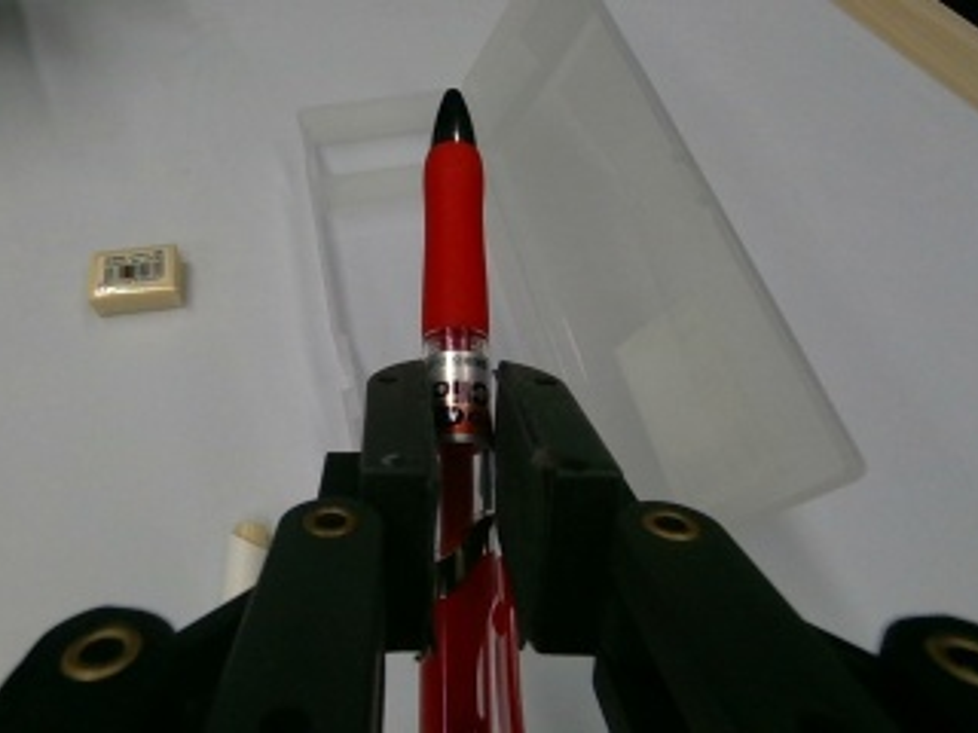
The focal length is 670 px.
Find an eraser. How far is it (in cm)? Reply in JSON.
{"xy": [136, 276], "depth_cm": 24.8}
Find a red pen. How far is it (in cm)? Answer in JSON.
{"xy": [469, 664], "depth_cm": 8.1}
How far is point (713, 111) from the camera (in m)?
0.306
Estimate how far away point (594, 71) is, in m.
0.210
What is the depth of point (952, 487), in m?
0.218
